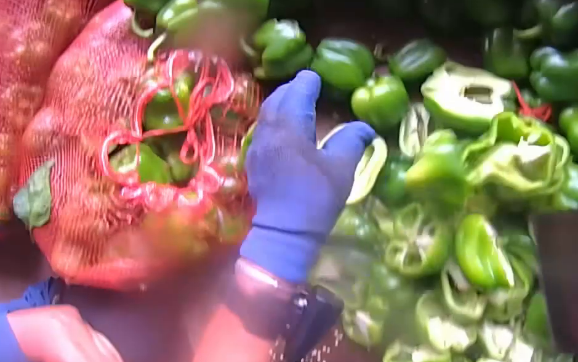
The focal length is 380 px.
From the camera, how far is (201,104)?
0.47 meters

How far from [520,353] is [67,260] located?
0.59 m

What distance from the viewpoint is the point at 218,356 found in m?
0.28

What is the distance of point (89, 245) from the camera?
431mm

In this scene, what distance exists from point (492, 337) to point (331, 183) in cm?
31.3

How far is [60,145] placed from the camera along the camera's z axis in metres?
0.45

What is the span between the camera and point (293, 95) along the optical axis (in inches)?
12.51

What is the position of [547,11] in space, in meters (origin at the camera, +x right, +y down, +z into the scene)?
(0.269, -0.203, 0.317)

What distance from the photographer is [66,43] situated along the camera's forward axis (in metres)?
0.47

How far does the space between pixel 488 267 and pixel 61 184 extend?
0.52 m

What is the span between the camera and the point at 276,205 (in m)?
0.29

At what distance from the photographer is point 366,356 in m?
0.49

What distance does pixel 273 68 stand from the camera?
1.493 ft

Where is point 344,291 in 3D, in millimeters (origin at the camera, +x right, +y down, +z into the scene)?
(71, 142, 475)

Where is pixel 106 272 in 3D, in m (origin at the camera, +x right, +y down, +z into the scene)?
(-0.238, 0.106, 0.438)
